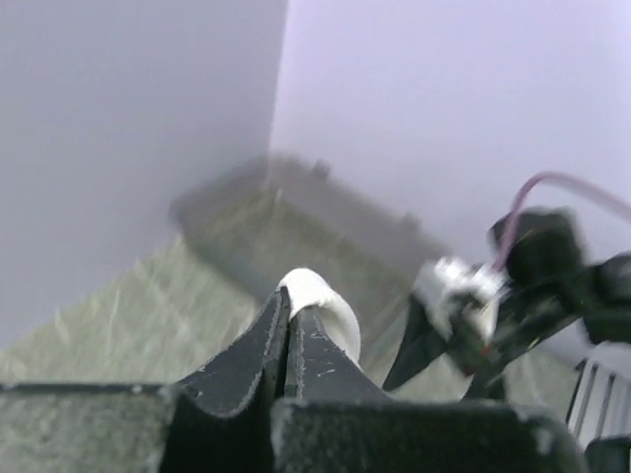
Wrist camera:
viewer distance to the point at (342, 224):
974mm
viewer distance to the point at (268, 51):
857mm
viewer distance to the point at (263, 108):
931mm
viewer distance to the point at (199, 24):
693mm
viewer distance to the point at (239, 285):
837mm
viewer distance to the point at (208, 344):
737mm
